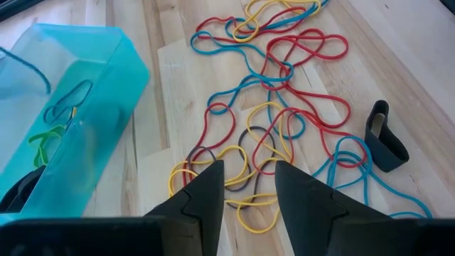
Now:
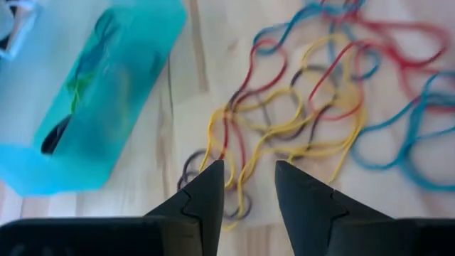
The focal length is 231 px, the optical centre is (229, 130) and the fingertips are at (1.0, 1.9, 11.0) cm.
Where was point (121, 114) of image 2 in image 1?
[88, 168]
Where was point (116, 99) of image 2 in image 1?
[83, 153]
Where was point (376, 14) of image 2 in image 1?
[302, 86]
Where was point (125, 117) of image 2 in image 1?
[91, 172]
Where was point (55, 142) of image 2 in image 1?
[20, 200]
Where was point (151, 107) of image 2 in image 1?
[115, 162]
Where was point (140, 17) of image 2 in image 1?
[107, 73]
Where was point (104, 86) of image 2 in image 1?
[74, 140]
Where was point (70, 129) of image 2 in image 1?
[39, 185]
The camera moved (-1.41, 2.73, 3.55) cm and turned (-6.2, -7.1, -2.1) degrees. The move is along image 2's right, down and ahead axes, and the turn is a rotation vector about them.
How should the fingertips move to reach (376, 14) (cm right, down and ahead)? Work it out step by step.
Same point in image 1: (302, 86)
Lens distortion: small
Corrected for the turn = (302, 86) rotated by (6.2, 7.1, 2.1) degrees = (340, 60)
Parallax in y = 60 - 14 = 46 px
Pixels from centre = 60 - 130 = -70 px
Depth = (focal length * move down - pixels from centre * move ahead) / parallax = (231 * 2.73 - (-70) * 3.55) / 46 = (630.63 - (-248.5)) / 46 = 879.13 / 46 = 19.1 cm
Right of the camera ≈ 12.3 cm
Down from the camera ≈ -9.7 cm
From the fingertips = (right, down, depth) - fingertips = (12.3, -9.7, 19.1) - (1.0, 1.9, 11.0) = (11.3, -11.6, 8.1) cm
Would closing now pinch that exact spot? no
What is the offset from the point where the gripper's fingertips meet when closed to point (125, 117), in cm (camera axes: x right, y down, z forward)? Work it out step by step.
Same point in image 1: (91, 172)
Lens distortion: small
Corrected for the turn = (91, 172) rotated by (6.2, 7.1, 2.1) degrees = (128, 141)
Parallax in y = 141 - 117 = 24 px
Pixels from centre = 141 - 130 = 11 px
Depth = (focal length * move down - pixels from centre * move ahead) / parallax = (231 * 2.73 - 11 * 3.55) / 24 = (630.63 - 39.05) / 24 = 591.58 / 24 = 24.6 cm
Right of the camera = (x - centre x) * depth / focal length = (125 - 229) * 24.6 / 231 = -11.1 cm
Down from the camera = (y - centre y) * depth / focal length = (117 - 130) * 24.6 / 231 = -1.4 cm
From the fingertips = (right, down, depth) - fingertips = (-11.1, -1.4, 24.6) - (1.0, 1.9, 11.0) = (-12.1, -3.3, 13.6) cm
Would closing now pinch that exact spot? no
